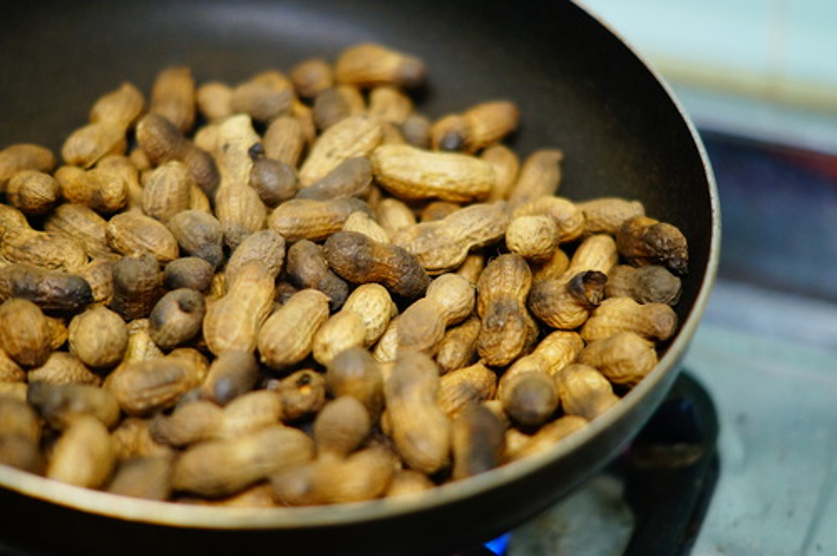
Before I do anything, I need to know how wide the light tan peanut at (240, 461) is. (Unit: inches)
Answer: Probably around 0.5in.
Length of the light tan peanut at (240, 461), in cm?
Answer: Looks like 3.6cm.
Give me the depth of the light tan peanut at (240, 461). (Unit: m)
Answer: 0.337m or so.
